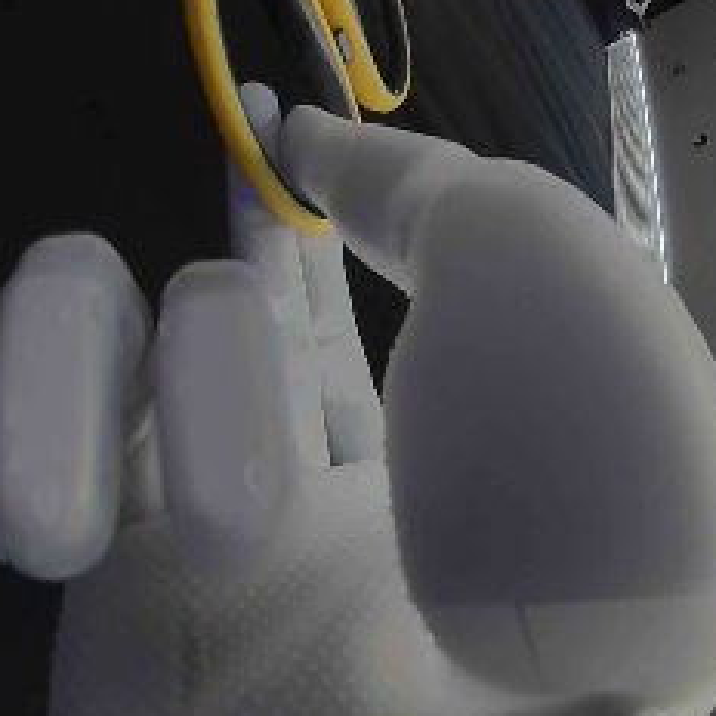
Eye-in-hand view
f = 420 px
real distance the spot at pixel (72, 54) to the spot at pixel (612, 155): 7.3 feet.
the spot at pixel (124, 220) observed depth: 1.4 feet.
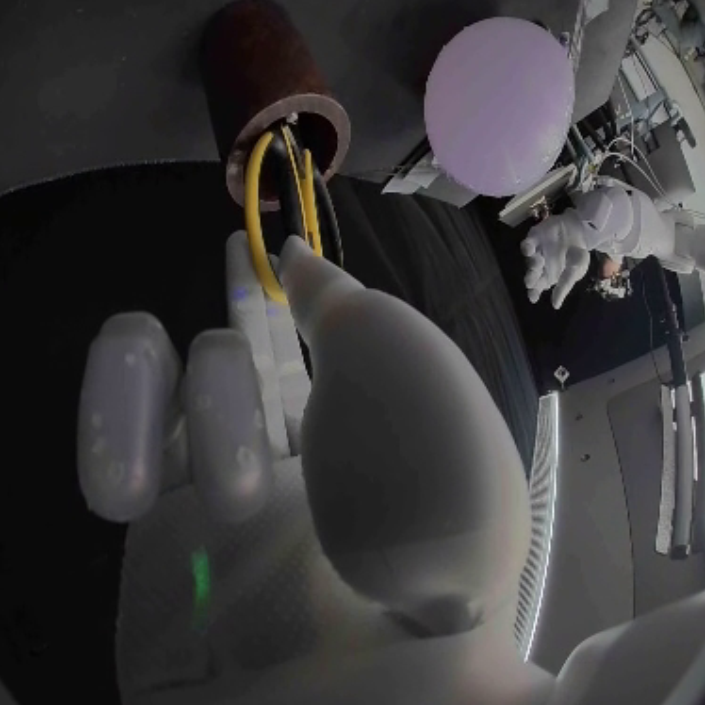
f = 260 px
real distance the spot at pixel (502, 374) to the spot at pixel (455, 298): 2.3 feet.
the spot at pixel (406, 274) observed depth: 3.3 feet.
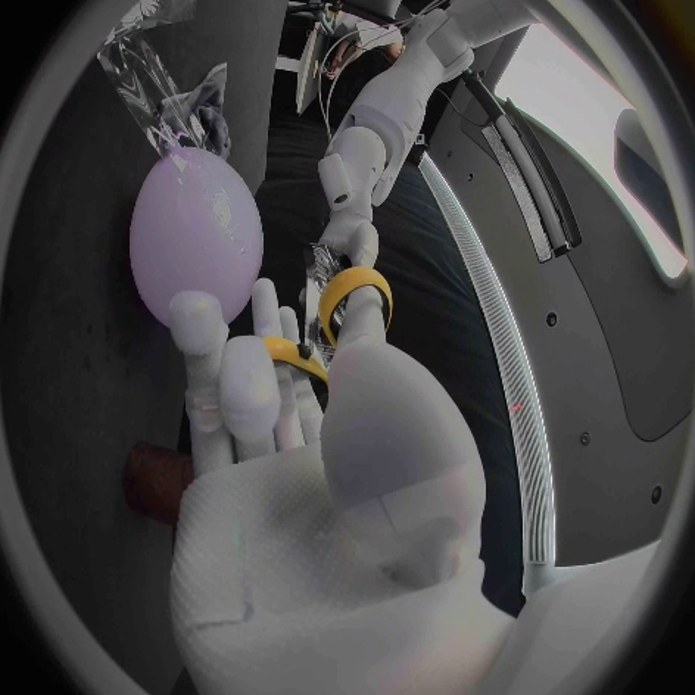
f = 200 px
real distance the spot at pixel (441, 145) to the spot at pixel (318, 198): 6.6 feet.
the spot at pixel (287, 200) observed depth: 3.6 feet.
